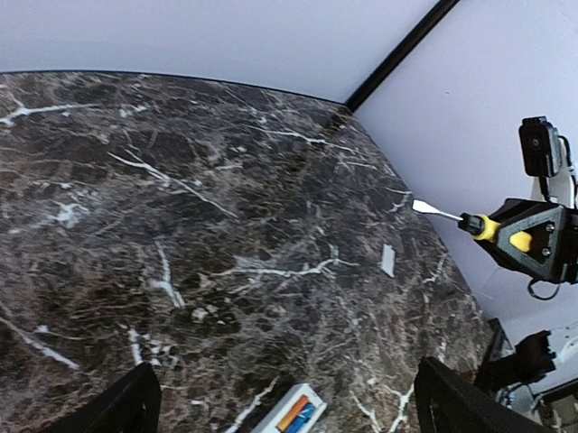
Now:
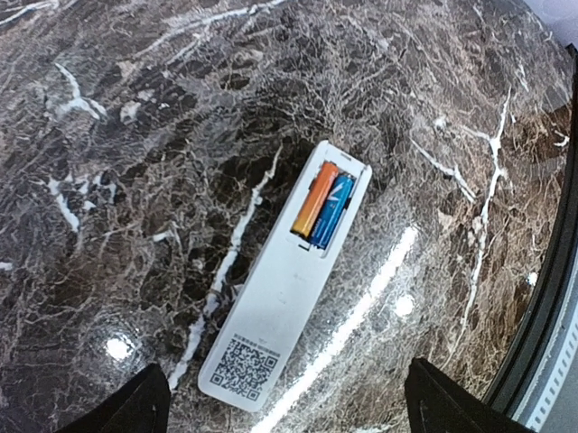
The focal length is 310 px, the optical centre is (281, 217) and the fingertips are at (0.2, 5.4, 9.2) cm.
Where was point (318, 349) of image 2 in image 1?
out of view
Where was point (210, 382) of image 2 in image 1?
out of view
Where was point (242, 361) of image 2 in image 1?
out of view
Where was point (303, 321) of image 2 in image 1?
out of view
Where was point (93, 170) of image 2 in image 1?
[165, 341]
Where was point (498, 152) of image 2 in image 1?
[404, 404]
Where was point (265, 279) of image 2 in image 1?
out of view
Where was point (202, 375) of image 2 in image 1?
out of view
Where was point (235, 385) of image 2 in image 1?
out of view
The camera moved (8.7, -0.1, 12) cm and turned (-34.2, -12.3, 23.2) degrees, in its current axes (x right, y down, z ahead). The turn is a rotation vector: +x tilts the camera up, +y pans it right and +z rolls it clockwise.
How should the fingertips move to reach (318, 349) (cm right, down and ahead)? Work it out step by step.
Same point in image 1: out of view, so can't triangulate
Depth ≈ 16.6 cm
Right of the camera ≈ 2.1 cm
Down from the camera ≈ 7.6 cm
From the fingertips = (right, down, depth) - fingertips = (2.1, 7.6, 16.6) - (0.2, 5.4, 9.2) = (1.9, 2.2, 7.4) cm
Would the fingertips close on that exact spot? no
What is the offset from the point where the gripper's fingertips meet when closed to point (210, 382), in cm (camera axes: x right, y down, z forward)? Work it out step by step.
Same point in image 1: out of view, so can't triangulate
Depth ≈ 13.3 cm
Right of the camera ≈ -3.4 cm
Down from the camera ≈ 8.0 cm
From the fingertips = (right, down, depth) - fingertips = (-3.4, 8.0, 13.3) - (0.2, 5.4, 9.2) = (-3.6, 2.6, 4.1) cm
Would the fingertips close on that exact spot? no
